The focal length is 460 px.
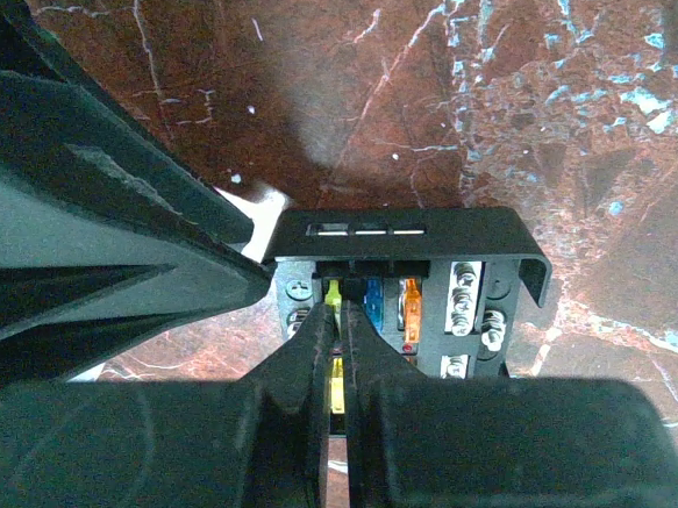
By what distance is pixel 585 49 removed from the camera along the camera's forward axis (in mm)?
129

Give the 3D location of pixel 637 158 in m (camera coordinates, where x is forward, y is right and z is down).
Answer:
(0.145, 0.097, -0.031)

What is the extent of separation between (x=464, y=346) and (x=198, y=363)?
11.8 cm

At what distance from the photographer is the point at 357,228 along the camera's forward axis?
5.76 inches

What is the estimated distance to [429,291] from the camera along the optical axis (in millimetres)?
145

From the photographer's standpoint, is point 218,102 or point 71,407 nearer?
point 71,407

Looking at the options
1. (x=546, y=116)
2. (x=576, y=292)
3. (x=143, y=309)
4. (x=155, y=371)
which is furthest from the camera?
(x=155, y=371)

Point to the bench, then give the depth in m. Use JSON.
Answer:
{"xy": [490, 85], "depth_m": 0.136}

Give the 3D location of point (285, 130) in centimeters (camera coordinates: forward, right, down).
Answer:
(14.6, -1.7, -4.0)

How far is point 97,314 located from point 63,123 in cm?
4.4

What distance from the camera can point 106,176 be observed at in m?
0.089

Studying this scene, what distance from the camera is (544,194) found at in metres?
0.154

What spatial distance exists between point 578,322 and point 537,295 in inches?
2.30

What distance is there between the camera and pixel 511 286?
0.157m

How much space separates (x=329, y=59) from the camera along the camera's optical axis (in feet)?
0.441

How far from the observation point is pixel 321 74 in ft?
0.449

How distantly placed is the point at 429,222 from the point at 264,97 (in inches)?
2.57
